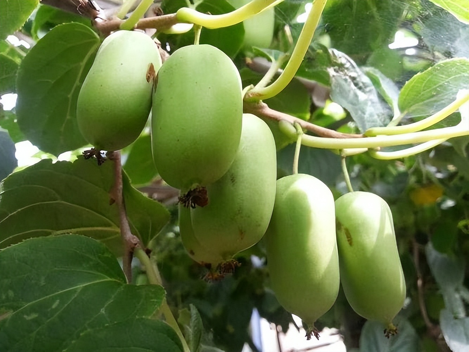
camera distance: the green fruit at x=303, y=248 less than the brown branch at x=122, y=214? yes
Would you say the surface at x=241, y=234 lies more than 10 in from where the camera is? no
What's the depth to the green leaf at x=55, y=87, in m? About 0.176 m.
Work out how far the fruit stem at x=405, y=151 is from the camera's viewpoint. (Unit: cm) 17.8 cm, roughly.
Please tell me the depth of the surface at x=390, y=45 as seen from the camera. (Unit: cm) Somewhere near 22.7 cm.
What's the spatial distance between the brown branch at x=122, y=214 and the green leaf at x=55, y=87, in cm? Straight line: 3.5 cm.
